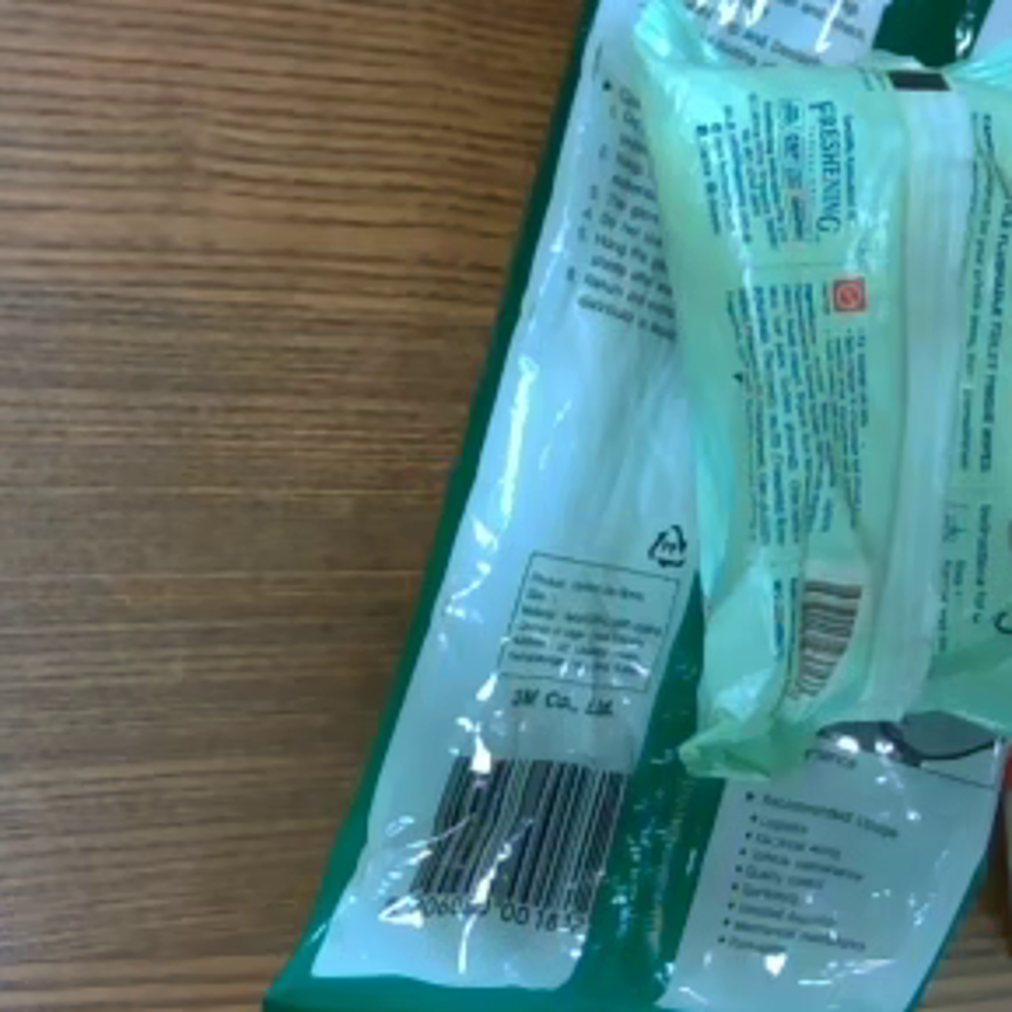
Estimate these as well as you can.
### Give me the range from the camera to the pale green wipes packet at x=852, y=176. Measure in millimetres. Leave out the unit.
179

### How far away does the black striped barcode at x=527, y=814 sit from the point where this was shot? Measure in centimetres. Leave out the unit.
20.7

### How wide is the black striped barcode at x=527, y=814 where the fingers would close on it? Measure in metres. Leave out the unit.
0.033

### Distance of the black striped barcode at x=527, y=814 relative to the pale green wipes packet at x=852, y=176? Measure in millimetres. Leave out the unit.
125

